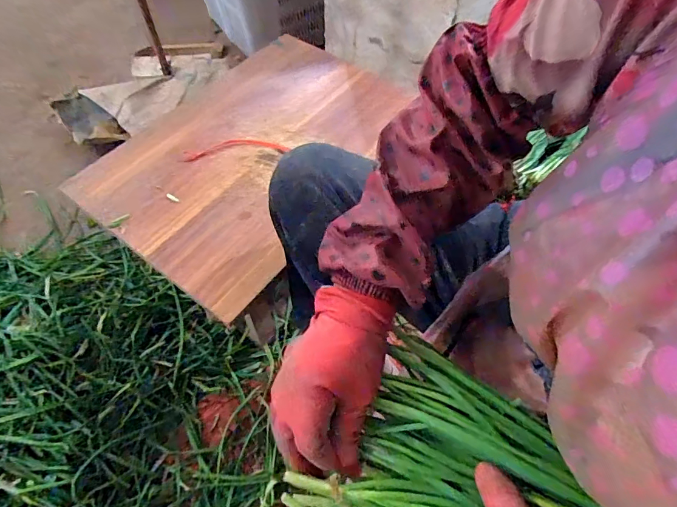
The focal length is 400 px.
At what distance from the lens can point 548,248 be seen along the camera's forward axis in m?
0.249

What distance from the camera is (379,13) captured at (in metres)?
0.978

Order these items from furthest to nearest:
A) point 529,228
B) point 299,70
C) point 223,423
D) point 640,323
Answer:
point 299,70
point 223,423
point 529,228
point 640,323

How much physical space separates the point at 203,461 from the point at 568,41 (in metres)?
0.726

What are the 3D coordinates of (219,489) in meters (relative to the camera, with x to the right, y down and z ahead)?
(-0.189, 0.375, 0.639)

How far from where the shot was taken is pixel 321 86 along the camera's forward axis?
775 millimetres

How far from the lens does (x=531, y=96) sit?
28.6 centimetres

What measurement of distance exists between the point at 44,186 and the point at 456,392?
1.115 m

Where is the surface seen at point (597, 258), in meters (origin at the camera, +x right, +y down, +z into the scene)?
(0.133, 0.002, 0.208)

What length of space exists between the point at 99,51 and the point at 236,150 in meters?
0.985

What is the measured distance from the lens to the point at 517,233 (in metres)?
0.286

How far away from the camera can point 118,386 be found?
668 millimetres

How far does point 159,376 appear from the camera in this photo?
0.702 metres

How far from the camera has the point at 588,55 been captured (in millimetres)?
236

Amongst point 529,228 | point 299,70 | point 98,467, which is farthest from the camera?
point 299,70

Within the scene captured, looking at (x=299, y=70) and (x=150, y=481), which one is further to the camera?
(x=299, y=70)

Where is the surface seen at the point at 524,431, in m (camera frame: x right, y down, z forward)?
(0.133, 0.127, 0.288)

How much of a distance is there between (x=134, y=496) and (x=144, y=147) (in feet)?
1.830

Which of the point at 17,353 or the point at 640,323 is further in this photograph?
the point at 17,353

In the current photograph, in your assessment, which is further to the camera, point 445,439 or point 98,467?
point 98,467

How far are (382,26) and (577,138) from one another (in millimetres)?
862

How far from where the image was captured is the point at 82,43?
49.73 inches

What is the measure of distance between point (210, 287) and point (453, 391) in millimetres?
357
